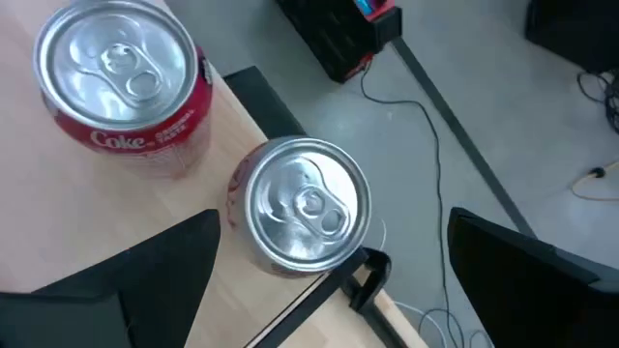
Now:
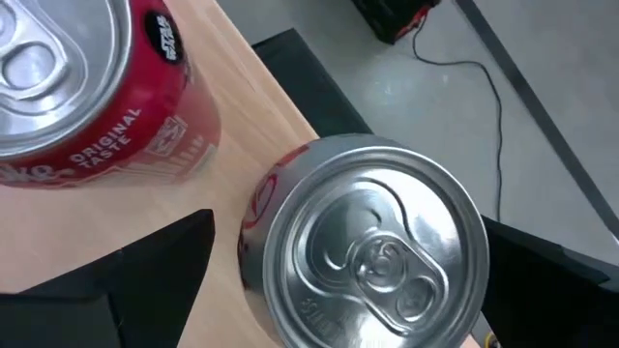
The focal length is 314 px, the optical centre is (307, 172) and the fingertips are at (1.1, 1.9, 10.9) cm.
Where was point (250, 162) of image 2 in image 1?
[228, 163]
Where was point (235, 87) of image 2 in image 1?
[222, 109]
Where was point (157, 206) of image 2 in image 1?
[156, 199]
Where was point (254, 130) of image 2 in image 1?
[236, 141]
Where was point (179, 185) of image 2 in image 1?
[175, 180]
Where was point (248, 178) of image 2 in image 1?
[225, 174]
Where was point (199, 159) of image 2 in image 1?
[197, 159]
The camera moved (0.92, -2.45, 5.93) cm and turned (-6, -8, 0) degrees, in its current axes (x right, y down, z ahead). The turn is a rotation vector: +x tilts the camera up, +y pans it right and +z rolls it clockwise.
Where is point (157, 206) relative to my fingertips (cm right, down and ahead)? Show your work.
In image 1: (156, 199)
Lens distortion: small
Corrected for the turn = (156, 199) rotated by (6, 8, 0) degrees = (207, 165)
Parallax in x = 207 − 157 = 50 px
Pixels from centre = 207 − 307 = -100 px
Depth = (focal length × move right − pixels from centre × move ahead) / parallax = (314 × 0.92 − (-100) × 5.93) / 50 = (288.88 − (-593)) / 50 = 881.88 / 50 = 17.6 cm
Right of the camera = (x − centre x) × depth / focal length = (157 − 307) × 17.6 / 314 = -8.4 cm
Down from the camera = (y − centre y) × depth / focal length = (206 − 172) × 17.6 / 314 = 1.9 cm
From the fingertips = (right, down, depth) − fingertips = (-8.4, 1.9, 17.6) − (1.1, 1.9, 10.9) = (-9.5, 0.0, 6.7) cm
Between the fingers? no
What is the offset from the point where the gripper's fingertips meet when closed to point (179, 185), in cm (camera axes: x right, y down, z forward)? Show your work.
In image 1: (175, 180)
Lens distortion: small
Corrected for the turn = (175, 180) rotated by (6, 8, 0) degrees = (224, 147)
Parallax in x = 224 − 179 = 45 px
Pixels from centre = 224 − 307 = -83 px
Depth = (focal length × move right − pixels from centre × move ahead) / parallax = (314 × 0.92 − (-83) × 5.93) / 45 = (288.88 − (-492.19)) / 45 = 781.07 / 45 = 17.4 cm
Right of the camera = (x − centre x) × depth / focal length = (179 − 307) × 17.4 / 314 = -7.1 cm
Down from the camera = (y − centre y) × depth / focal length = (185 − 172) × 17.4 / 314 = 0.7 cm
From the fingertips = (right, down, depth) − fingertips = (-7.1, 0.7, 17.4) − (1.1, 1.9, 10.9) = (-8.2, -1.2, 6.5) cm
Between the fingers? no
